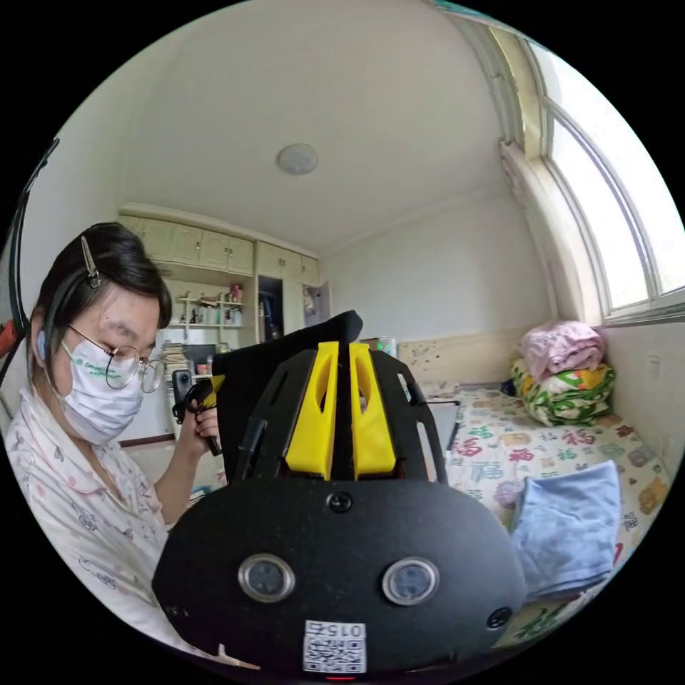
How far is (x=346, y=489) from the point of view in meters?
0.049

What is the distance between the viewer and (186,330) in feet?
9.060
